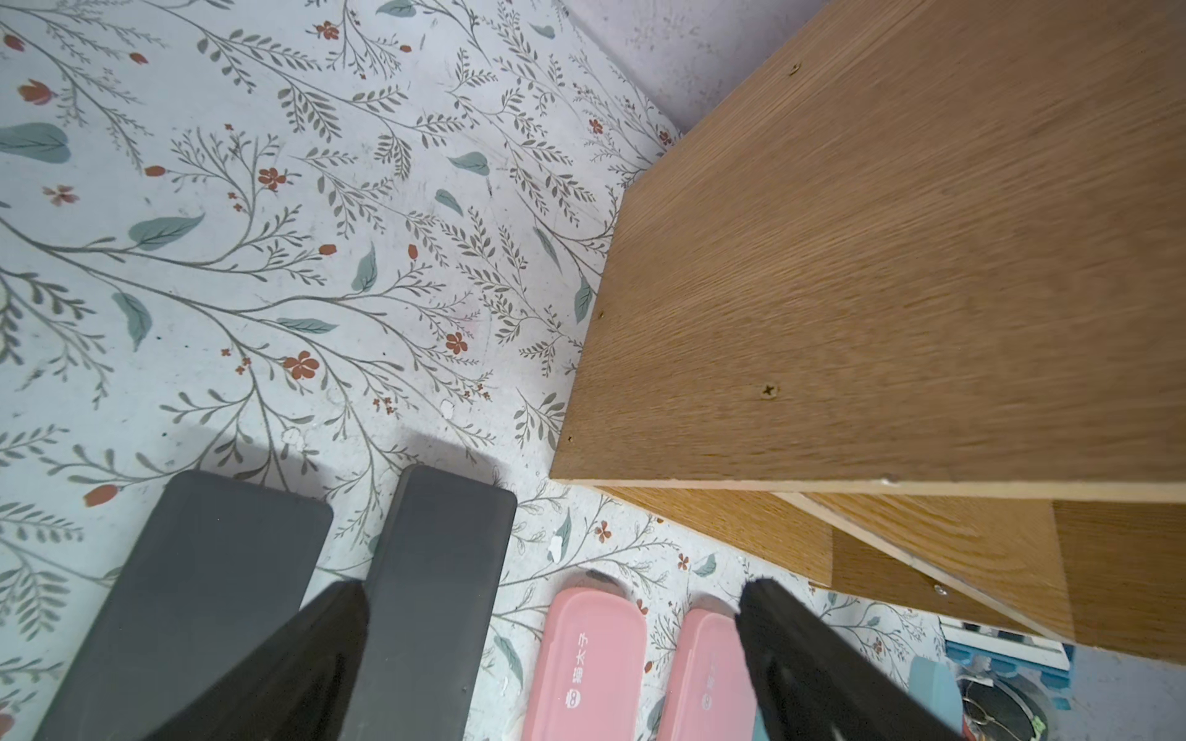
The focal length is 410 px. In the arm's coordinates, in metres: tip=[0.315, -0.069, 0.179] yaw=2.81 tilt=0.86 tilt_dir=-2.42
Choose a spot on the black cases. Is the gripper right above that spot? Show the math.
Black cases: pixel (436, 577)
Where the gripper would land: (426, 534)
Error right in the image ≈ 0.006 m
Error up in the image ≈ -0.020 m
Image right, in the arm's axes = (cos(yaw), sin(yaw)) = (cos(2.81), sin(2.81)) = (-0.946, 0.326)
Image up, in the arm's axes = (-sin(yaw), cos(yaw)) = (-0.326, -0.946)
Move = error right × image right + error up × image up = 0.006 × (-0.946, 0.326) + (-0.020) × (-0.326, -0.946) = (0.001, 0.021) m
Goal = tip + move = (0.315, -0.069) + (0.001, 0.021) = (0.316, -0.048) m
Length of the move = √(0.001² + 0.021²) = 0.021 m
Lined up (within 0.02 m)? 0.021 ≥ 0.02, so no
